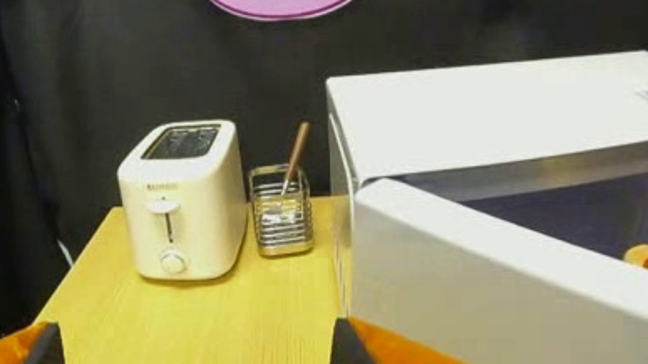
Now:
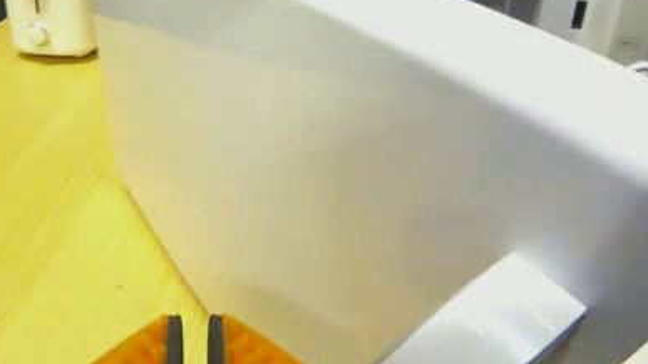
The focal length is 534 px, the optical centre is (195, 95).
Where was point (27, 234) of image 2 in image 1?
out of view
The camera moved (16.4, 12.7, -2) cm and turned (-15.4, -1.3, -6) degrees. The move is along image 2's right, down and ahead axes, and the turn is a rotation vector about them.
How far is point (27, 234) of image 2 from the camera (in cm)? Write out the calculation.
Same point in image 1: out of view, so can't triangulate
Estimated depth ≈ 36.9 cm
